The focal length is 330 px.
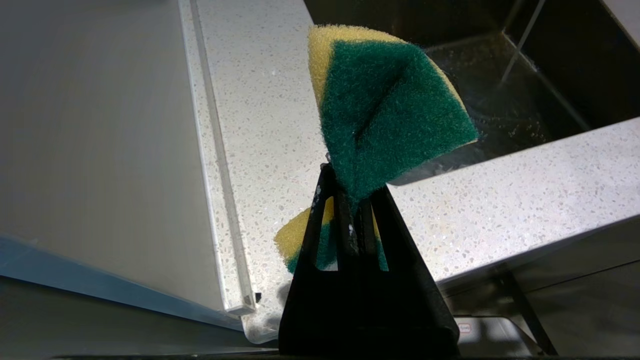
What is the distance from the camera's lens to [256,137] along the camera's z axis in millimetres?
375

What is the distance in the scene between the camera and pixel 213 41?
44.0 centimetres

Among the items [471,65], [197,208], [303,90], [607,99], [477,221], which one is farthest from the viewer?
[471,65]

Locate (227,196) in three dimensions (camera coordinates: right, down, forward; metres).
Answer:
(-0.090, 0.011, 0.310)

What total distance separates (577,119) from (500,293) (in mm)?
605

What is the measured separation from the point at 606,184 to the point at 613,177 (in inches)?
0.54

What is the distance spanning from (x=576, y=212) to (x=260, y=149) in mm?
339

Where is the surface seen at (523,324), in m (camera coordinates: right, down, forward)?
(0.608, 0.421, 0.966)

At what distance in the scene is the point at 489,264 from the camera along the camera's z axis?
301 millimetres

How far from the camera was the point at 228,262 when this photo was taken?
26.4 cm

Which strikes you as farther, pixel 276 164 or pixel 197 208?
pixel 276 164

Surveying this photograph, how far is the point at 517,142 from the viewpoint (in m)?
0.637

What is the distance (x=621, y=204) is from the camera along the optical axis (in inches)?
13.13

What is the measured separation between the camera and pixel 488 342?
841 millimetres

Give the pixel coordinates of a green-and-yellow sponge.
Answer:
(390, 105)

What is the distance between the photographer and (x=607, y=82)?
1.784ft

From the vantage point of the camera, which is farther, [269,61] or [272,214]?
[269,61]

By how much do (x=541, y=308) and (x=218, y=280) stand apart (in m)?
0.999
